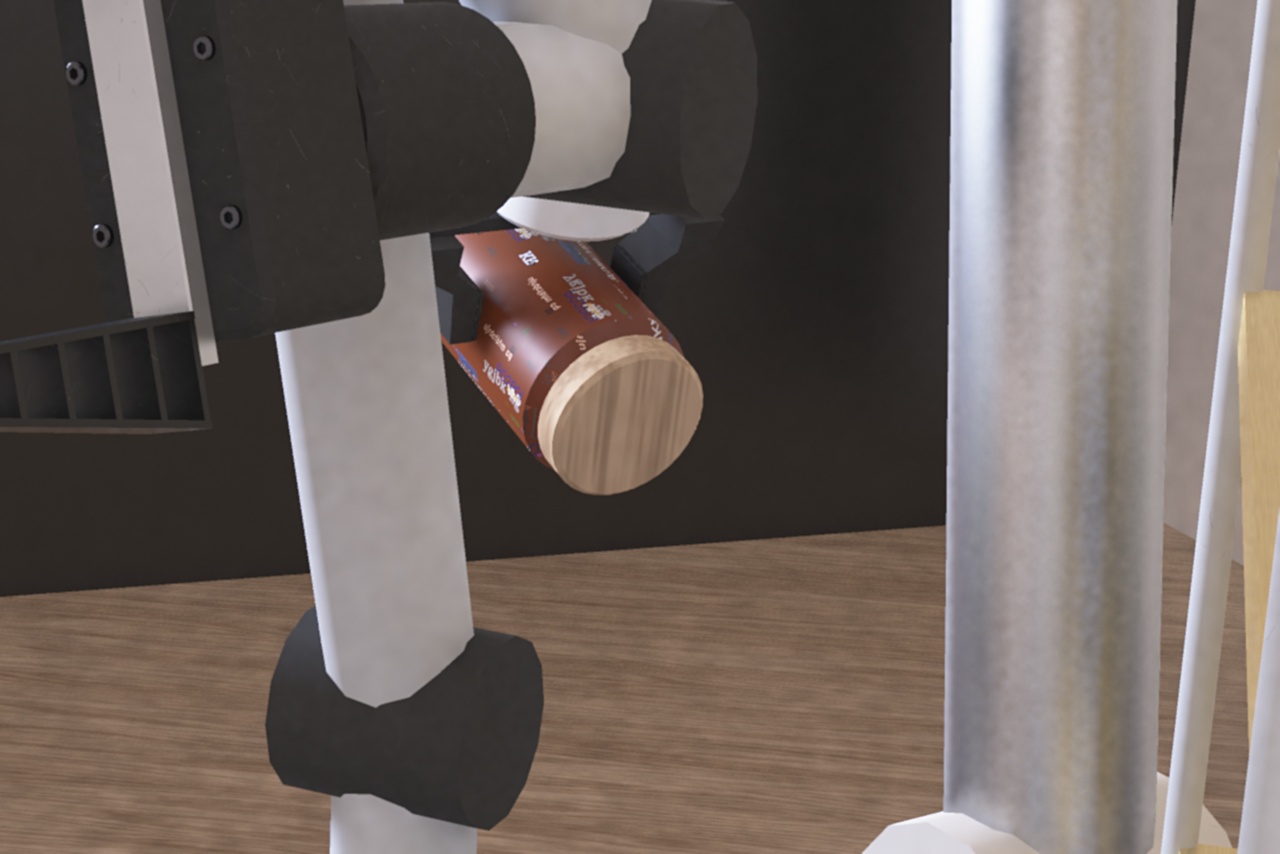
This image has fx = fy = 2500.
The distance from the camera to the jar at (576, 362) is eight hundred eighty-nine millimetres.
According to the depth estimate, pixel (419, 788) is six hundred eighty-eight millimetres from the camera.
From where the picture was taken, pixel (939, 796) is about three thousand three hundred thirty-six millimetres away.
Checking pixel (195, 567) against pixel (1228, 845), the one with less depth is pixel (1228, 845).
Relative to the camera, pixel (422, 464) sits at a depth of six hundred fifty-six millimetres.
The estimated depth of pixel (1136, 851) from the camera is seven hundred twenty-five millimetres.
